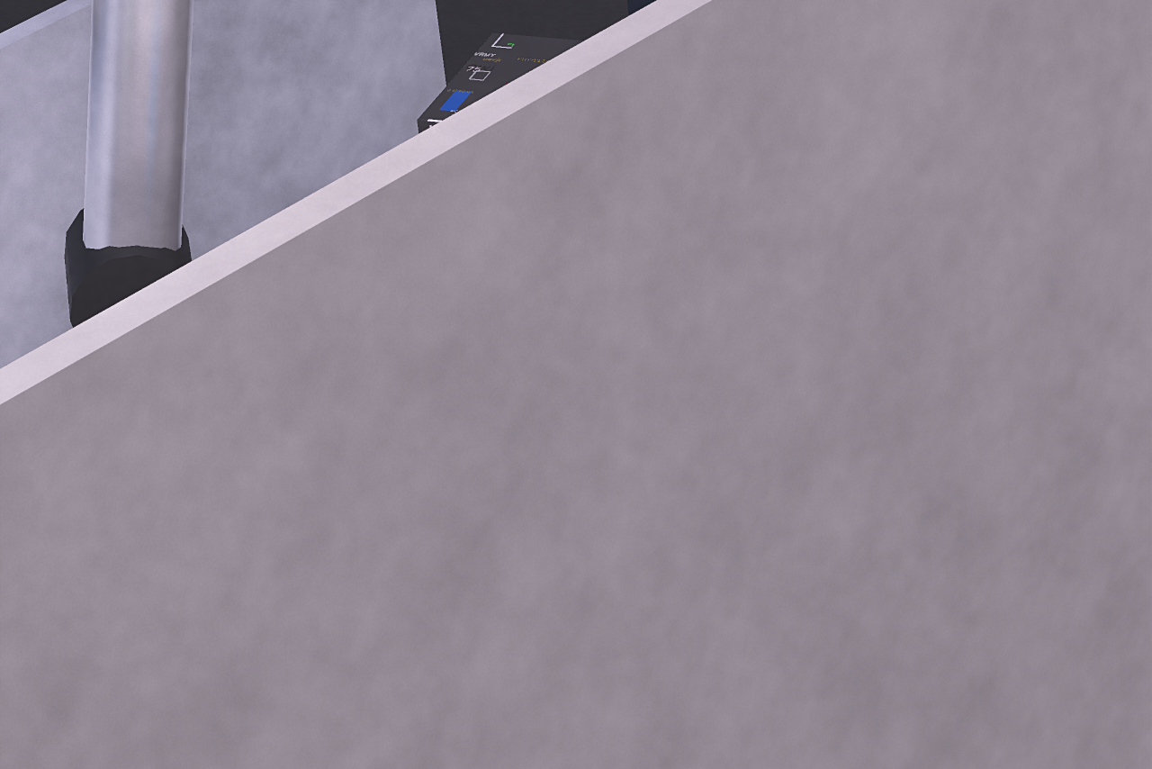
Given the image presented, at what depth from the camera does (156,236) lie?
2.449 meters

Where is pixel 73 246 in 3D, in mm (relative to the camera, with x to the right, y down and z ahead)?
(-316, -87, 2489)

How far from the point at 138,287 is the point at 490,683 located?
824mm

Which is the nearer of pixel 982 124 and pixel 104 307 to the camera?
pixel 982 124

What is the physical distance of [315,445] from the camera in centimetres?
155.6

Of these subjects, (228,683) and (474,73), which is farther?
(474,73)

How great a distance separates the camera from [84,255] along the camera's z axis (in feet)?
8.069

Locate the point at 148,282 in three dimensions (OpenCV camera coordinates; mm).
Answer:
(-264, -63, 2447)

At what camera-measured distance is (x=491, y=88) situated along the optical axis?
2684 mm

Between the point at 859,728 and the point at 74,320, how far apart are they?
0.740 m

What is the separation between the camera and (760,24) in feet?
5.526

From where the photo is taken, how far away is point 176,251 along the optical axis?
97.23 inches

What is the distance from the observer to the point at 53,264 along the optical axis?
285.2 cm

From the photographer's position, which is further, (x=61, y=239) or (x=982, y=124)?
(x=61, y=239)

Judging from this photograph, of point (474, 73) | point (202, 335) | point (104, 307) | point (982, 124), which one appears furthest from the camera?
point (474, 73)

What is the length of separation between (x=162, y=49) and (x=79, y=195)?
0.482m

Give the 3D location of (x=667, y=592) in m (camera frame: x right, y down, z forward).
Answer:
(0.040, 0.092, 1.753)

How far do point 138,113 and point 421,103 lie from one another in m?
0.703

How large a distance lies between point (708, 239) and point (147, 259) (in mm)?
804

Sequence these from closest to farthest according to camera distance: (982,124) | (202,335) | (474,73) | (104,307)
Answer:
(202,335) → (982,124) → (104,307) → (474,73)

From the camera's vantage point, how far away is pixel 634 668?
5.748 feet

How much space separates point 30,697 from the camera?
148.0 cm

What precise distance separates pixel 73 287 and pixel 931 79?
81.7 cm
